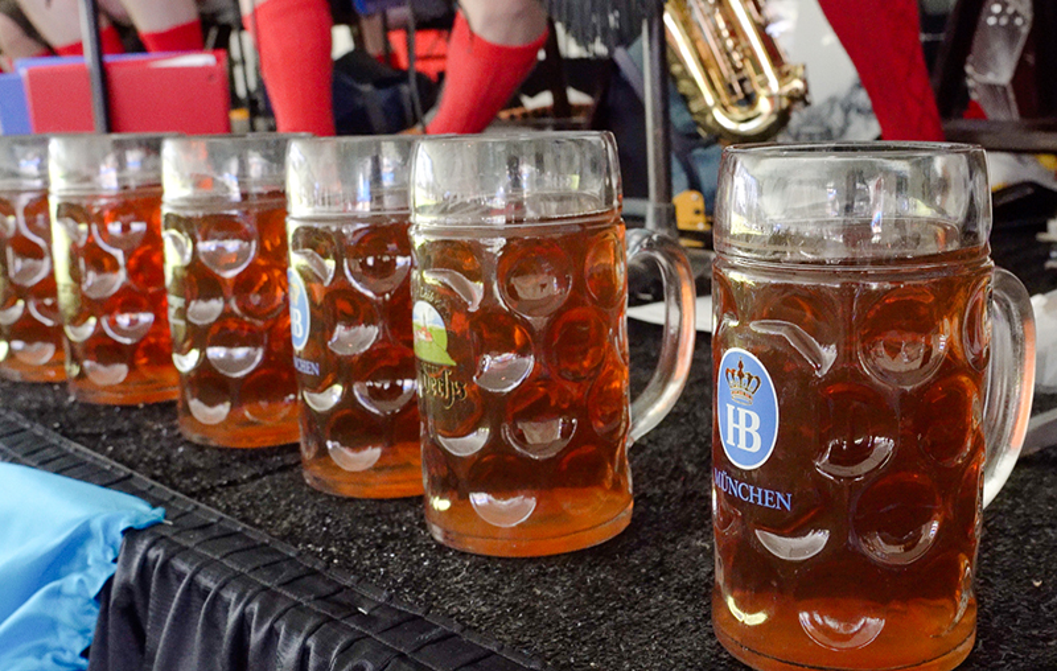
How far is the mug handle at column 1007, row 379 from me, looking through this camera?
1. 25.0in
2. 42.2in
1. 25.0in
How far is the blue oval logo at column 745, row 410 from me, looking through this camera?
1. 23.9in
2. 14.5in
1. 23.9in
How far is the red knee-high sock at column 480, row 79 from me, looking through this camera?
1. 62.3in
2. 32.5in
1. 62.3in
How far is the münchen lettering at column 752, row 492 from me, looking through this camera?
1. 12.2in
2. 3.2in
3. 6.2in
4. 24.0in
4. 24.0in
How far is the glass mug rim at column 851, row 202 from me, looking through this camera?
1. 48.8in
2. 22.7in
2. 22.7in
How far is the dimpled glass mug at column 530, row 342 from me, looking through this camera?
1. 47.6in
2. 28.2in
2. 28.2in
